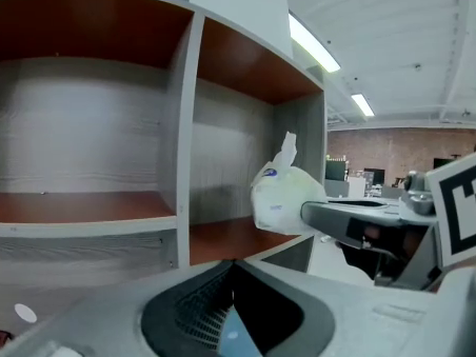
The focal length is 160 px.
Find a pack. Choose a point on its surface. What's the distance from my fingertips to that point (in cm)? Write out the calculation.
Where the fingertips would meet: at (246, 255), depth ≈ 11.0 cm
Pack: at (282, 201), depth ≈ 18.1 cm
Ahead = object depth − fingertip depth = 18.1 − 11.0 = 7.1 cm
Right of the fingertips ≈ 4.8 cm
Down from the fingertips ≈ -3.0 cm
Straight-line distance = √(ahead² + right² + down²) = √(7.1² + 4.8² + (-3.0)²) = 9.1 cm
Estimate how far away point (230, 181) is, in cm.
31.2
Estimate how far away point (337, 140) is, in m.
4.105
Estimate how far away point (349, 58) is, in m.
1.720
